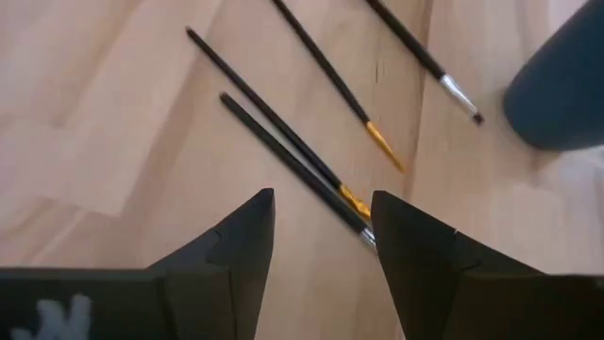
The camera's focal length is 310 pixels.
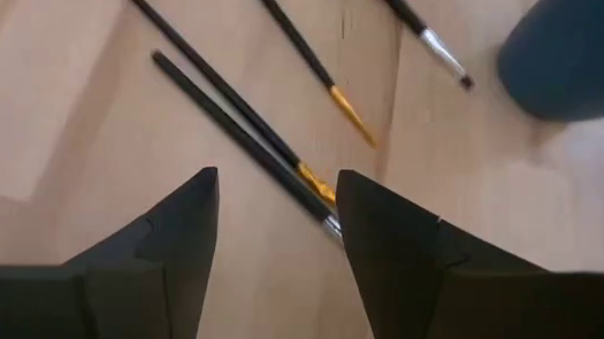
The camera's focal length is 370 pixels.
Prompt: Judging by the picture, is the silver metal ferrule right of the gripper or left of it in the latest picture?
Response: right

